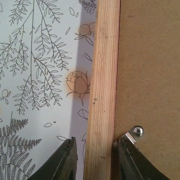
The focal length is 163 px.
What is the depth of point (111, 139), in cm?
9.8
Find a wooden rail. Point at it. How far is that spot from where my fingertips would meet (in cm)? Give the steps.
Where the fingertips would meet: pixel (97, 148), depth ≈ 9.5 cm
Wooden rail: pixel (105, 75), depth ≈ 10.4 cm
Forward = object depth − fingertip depth = 10.4 − 9.5 = 0.9 cm
Right of the fingertips ≈ 0.5 cm
Down from the fingertips ≈ -4.4 cm
Distance = √(forward² + right² + down²) = √(0.9² + 0.5² + (-4.4)²) = 4.5 cm
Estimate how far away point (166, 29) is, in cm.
10.5
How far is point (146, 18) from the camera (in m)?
0.11
